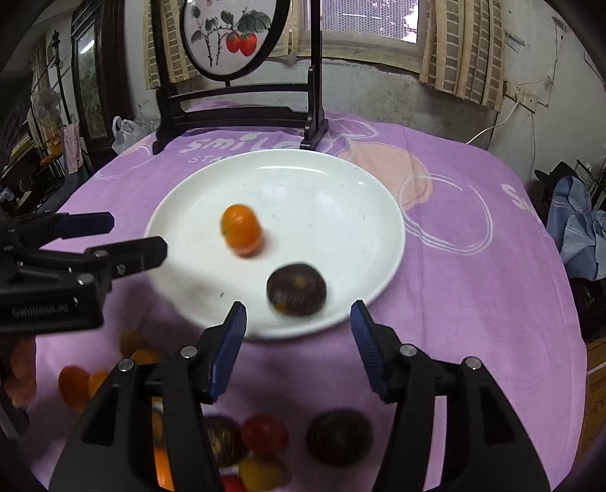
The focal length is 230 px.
**Estimate how far from the lens the white plate is. Round it. Spell it out.**
ten inches

**Tell me the distance from the viewpoint to the small orange fruit at (241,229). Round it. Spell it out.**
seven inches

**Along whichever side is longest, how long is the small orange fruit at (241,229)? Round it. Spell it out.**
two inches

